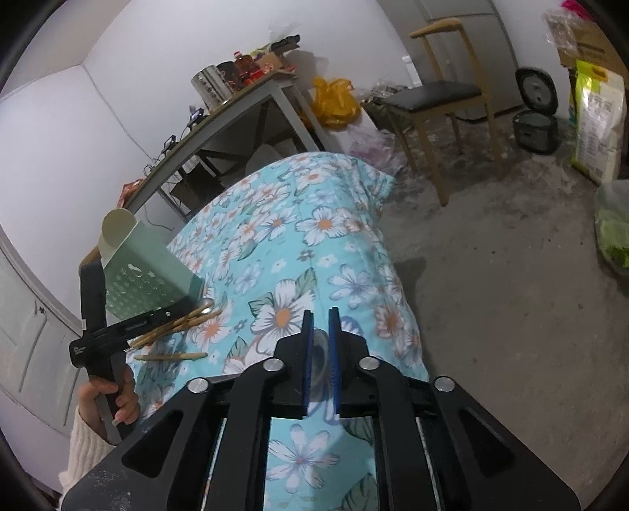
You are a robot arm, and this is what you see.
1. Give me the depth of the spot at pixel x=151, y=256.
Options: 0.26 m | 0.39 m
0.26 m
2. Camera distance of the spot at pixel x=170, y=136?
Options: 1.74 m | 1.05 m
1.74 m
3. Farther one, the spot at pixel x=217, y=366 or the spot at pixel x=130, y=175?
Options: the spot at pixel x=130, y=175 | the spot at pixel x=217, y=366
the spot at pixel x=130, y=175
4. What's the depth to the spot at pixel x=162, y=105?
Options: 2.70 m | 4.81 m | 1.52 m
1.52 m
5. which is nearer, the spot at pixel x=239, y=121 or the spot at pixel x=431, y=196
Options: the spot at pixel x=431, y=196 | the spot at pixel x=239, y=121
the spot at pixel x=431, y=196
